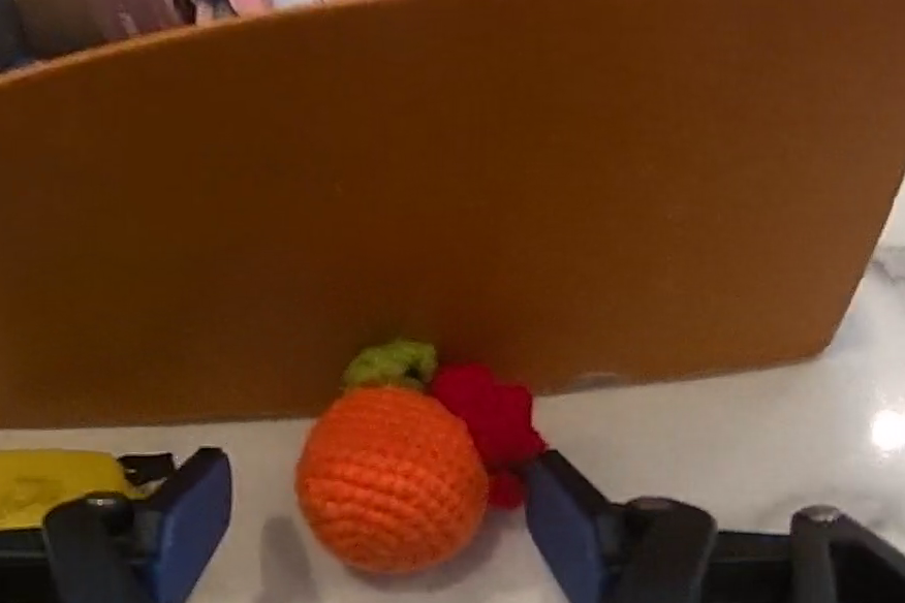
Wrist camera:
Looking at the picture, what's the actual width of the crocheted orange ball? Reply in plain English.
Answer: That'd be about 40 millimeters.
What is the direct line distance between the box at column 601, row 175 and the crocheted orange ball at column 389, row 477? Reply in plain English.
Answer: approx 71 millimeters
camera to the box at column 601, row 175 distance pls
Reply in plain English.
Answer: 127 millimeters.
In this picture, how far from the camera is the crocheted orange ball? Reply in plain English.
Answer: The depth is 149 millimeters.
